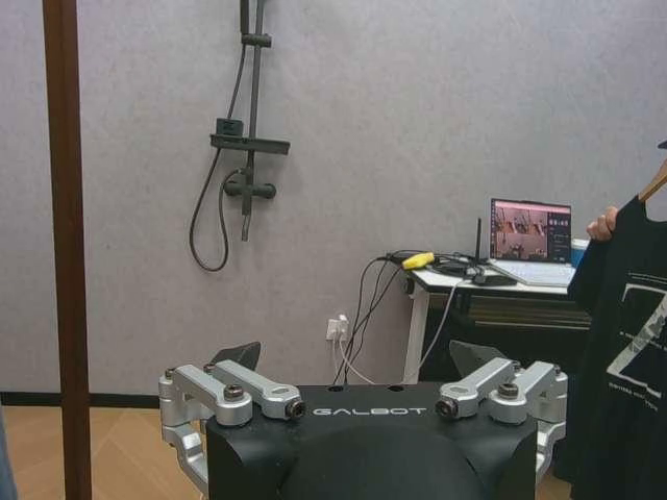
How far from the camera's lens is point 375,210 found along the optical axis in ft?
5.491

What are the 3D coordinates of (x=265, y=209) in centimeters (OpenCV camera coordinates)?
(-28.0, -18.1, 162.6)

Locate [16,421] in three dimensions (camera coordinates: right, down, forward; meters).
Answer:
(-1.236, 0.641, 1.571)

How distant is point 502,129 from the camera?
1.665m

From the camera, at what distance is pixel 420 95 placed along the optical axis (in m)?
1.606

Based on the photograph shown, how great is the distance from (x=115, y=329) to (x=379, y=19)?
5.242 ft

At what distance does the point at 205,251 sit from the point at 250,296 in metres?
0.254

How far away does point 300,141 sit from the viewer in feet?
5.224

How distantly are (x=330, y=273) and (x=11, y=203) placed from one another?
123.9cm

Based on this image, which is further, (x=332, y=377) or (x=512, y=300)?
(x=332, y=377)

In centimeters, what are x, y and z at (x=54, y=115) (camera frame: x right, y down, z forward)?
(-50.9, -25.4, 73.5)

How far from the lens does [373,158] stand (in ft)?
5.358

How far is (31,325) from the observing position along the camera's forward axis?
161.5 centimetres

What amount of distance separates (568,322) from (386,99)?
1.032 meters

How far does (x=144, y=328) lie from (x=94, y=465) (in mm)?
503

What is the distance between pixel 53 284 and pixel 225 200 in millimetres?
752

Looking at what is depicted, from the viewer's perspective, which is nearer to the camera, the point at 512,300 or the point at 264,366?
the point at 512,300

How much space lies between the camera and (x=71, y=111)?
0.763 meters

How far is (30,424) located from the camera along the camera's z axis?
1557mm

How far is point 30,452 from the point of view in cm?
141.2
